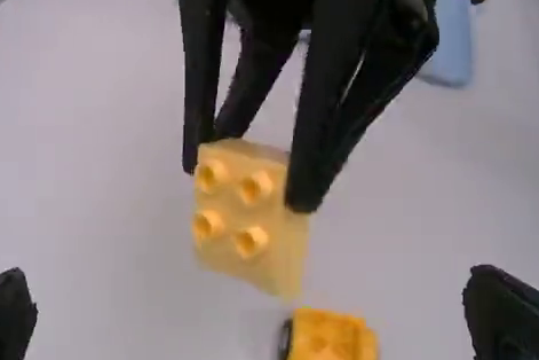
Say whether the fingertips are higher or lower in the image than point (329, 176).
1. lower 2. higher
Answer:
1
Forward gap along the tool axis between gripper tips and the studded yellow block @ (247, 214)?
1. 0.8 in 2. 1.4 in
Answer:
2
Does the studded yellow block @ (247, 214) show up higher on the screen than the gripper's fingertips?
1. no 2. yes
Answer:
2
